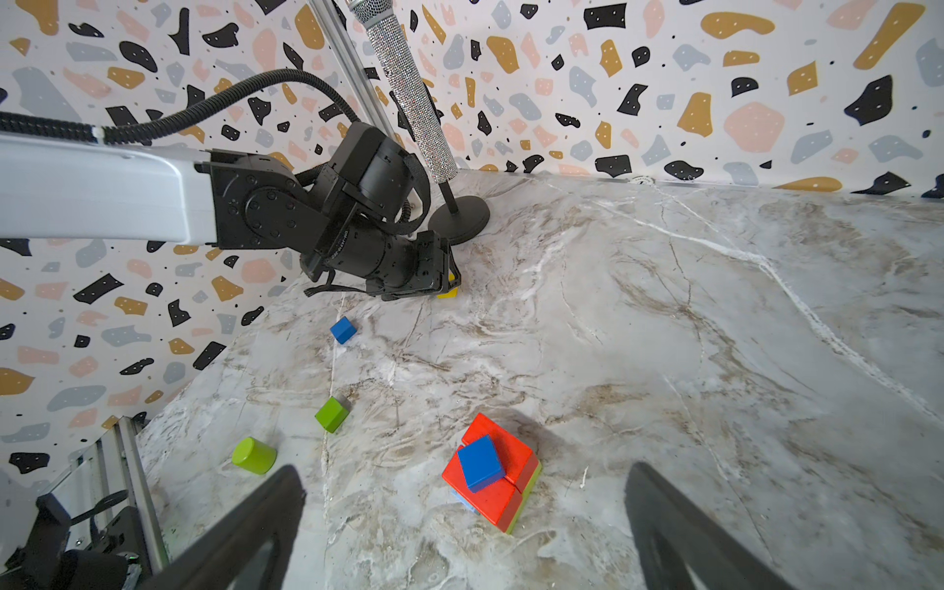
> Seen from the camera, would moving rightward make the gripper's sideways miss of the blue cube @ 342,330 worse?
Yes.
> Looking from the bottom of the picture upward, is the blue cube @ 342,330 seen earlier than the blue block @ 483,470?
No.
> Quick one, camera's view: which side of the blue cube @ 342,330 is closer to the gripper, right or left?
Right.
